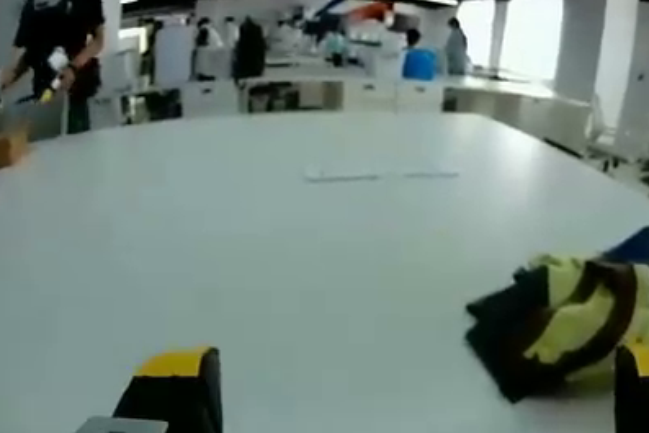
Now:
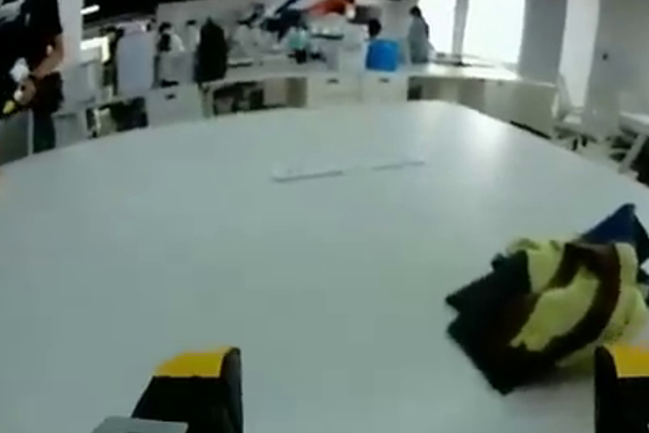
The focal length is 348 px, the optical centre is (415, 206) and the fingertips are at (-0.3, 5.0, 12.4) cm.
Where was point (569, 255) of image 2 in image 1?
[589, 273]
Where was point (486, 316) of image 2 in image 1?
[504, 325]
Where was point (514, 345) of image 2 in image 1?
[527, 356]
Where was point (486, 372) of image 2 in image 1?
[498, 381]
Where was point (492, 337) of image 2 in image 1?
[507, 347]
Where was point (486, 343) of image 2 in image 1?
[501, 353]
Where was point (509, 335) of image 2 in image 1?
[523, 346]
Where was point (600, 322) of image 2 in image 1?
[612, 340]
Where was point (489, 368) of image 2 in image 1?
[502, 377]
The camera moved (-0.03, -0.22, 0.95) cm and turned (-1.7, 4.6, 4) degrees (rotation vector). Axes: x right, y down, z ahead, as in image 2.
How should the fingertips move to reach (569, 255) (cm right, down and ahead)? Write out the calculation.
Same point in image 1: (589, 273)
Lens distortion: too large to triangulate
Estimated depth ~ 28.8 cm
Right of the camera ~ 13.9 cm
Down from the camera ~ 4.4 cm
Offset = (right, down, depth) - fingertips = (13.9, 4.4, 28.8) - (-0.3, 5.0, 12.4) = (14.2, -0.6, 16.4) cm
Between the fingers? no
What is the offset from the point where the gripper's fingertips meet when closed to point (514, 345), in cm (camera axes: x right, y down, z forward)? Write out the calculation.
Same point in image 1: (527, 356)
Lens distortion: too large to triangulate
Estimated depth ~ 24.8 cm
Right of the camera ~ 7.7 cm
Down from the camera ~ 10.8 cm
Offset = (right, down, depth) - fingertips = (7.7, 10.8, 24.8) - (-0.3, 5.0, 12.4) = (8.0, 5.8, 12.4) cm
Between the fingers? no
